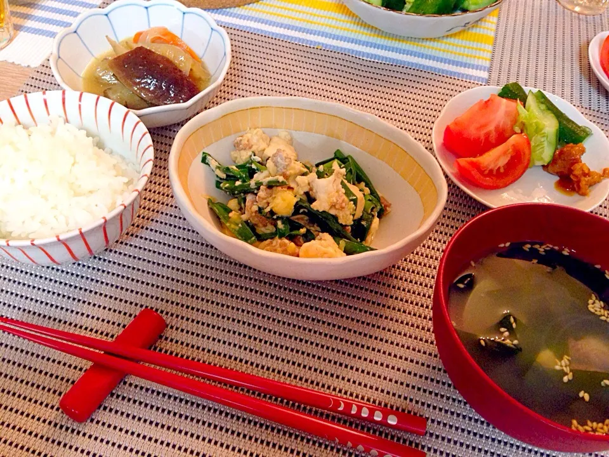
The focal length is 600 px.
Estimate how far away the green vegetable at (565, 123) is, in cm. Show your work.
Endpoints: (533, 93), (588, 136)
True size ≈ 5.6 cm
Size in the image = √((588 - 533)² + (136 - 93)²) = 70 px
Depth = focal length × true size / size in the image = 600 × 5.6 / 70 = 48.0 cm
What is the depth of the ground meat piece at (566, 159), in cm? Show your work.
Endpoints: (579, 143), (552, 174)
True size ≈ 3.2 cm
Size in the image = √((579 - 552)² + (174 - 143)²) = 41 px
Depth = focal length × true size / size in the image = 600 × 3.2 / 41 = 46.8 cm
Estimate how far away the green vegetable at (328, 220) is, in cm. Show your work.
Endpoints: (295, 209), (352, 237)
True size ≈ 4.3 cm
Size in the image = √((352 - 295)² + (237 - 209)²) = 64 px
Depth = focal length × true size / size in the image = 600 × 4.3 / 64 = 40.3 cm
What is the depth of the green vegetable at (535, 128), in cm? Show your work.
Endpoints: (527, 92), (550, 162)
True size ≈ 5.7 cm
Size in the image = √((550 - 527)² + (162 - 92)²) = 74 px
Depth = focal length × true size / size in the image = 600 × 5.7 / 74 = 46.2 cm
